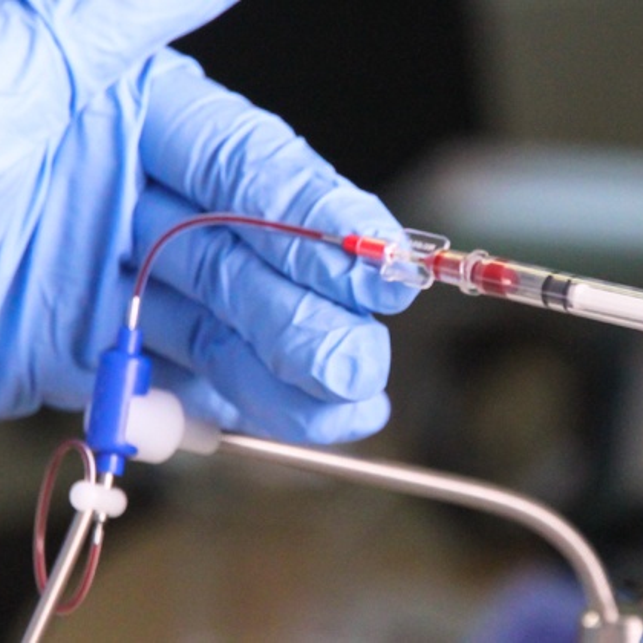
Prompt: Measure the straight-line distance from the blue plastic clamp at pixel 115,400 to the white plastic fitting at pixel 166,429. Give it in m.
Response: The real-world distance between the blue plastic clamp at pixel 115,400 and the white plastic fitting at pixel 166,429 is approximately 0.012m.

Prompt: What's the distance from my viewpoint to pixel 231,121 in m?
Response: The distance from the camera to pixel 231,121 is 0.311m.

Prompt: Estimate the distance from the camera to the blue plastic clamp. Give it in m.
Response: From where the picture was taken, the blue plastic clamp is about 0.290m away.

Prompt: Camera distance of pixel 115,409 in m?
Response: Pixel 115,409 lies at roughly 0.289m from the camera.

Prompt: Report the depth value at the metal rod at pixel 450,495. Give it in m.
Response: From the lens, the metal rod at pixel 450,495 is about 0.307m away.

